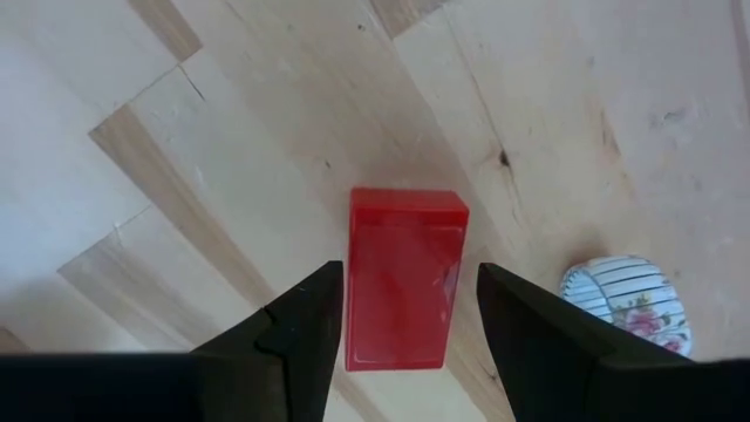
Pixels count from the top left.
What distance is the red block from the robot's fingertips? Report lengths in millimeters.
8 millimeters
